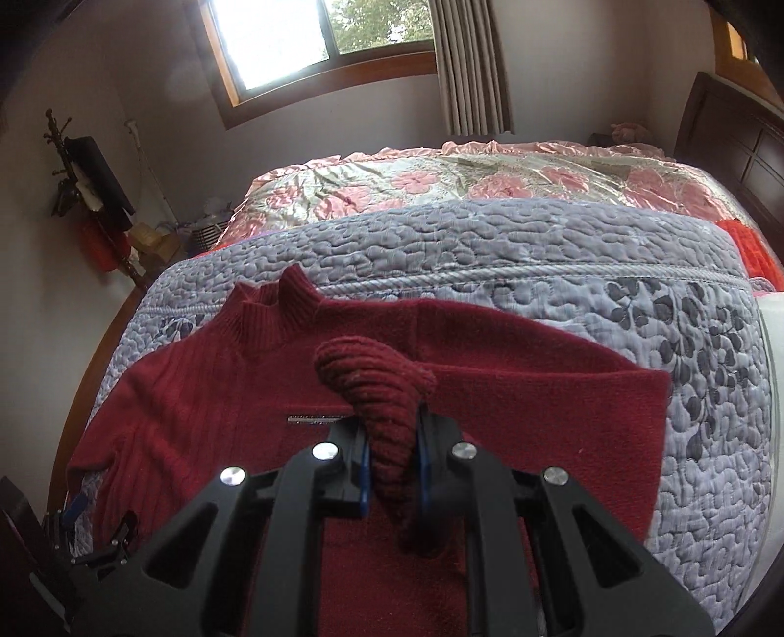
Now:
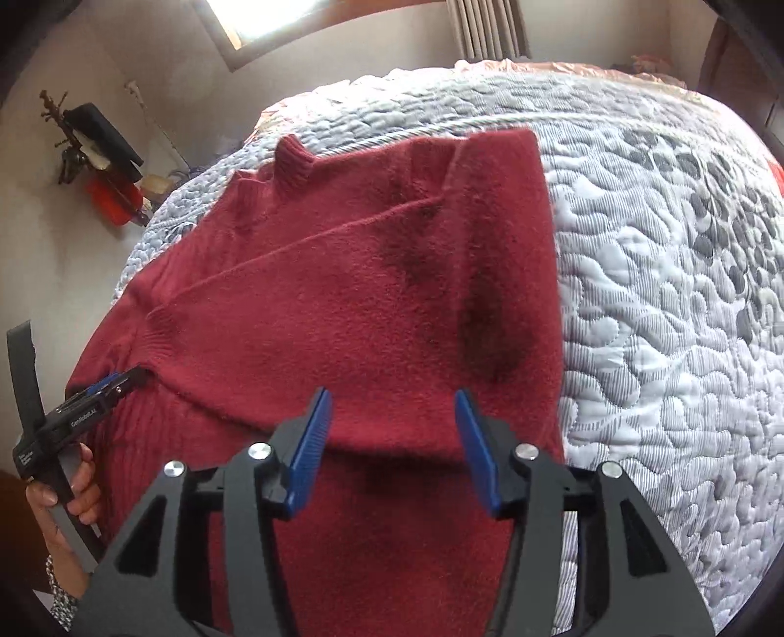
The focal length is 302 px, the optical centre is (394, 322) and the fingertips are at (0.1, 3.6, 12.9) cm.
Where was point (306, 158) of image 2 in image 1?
[313, 296]
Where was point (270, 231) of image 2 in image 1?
[280, 365]
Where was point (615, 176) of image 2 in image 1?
[596, 339]
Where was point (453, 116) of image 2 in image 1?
[453, 266]
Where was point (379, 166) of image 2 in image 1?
[385, 324]
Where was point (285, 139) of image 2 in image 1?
[291, 270]
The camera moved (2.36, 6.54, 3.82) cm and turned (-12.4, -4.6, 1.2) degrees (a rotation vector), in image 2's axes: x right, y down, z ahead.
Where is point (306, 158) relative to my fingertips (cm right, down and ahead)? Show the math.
Match in image 1: (313, 296)
Lens distortion: too large to triangulate
Estimated depth ≈ 23.9 cm
Right of the camera ≈ -8.0 cm
Down from the camera ≈ -15.1 cm
From the fingertips = (right, down, depth) - fingertips = (-8.0, -15.1, 23.9) - (0.1, 3.6, 12.9) = (-8.1, -18.7, 11.0) cm
If I closed now, would that point be between the fingertips? no
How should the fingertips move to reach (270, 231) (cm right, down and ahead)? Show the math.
Match in image 1: (280, 365)
Lens distortion: too large to triangulate
Estimated depth ≈ 24.6 cm
Right of the camera ≈ -11.1 cm
Down from the camera ≈ -8.2 cm
From the fingertips = (right, down, depth) - fingertips = (-11.1, -8.2, 24.6) - (0.1, 3.6, 12.9) = (-11.2, -11.8, 11.7) cm
If I closed now, would that point be between the fingertips? no
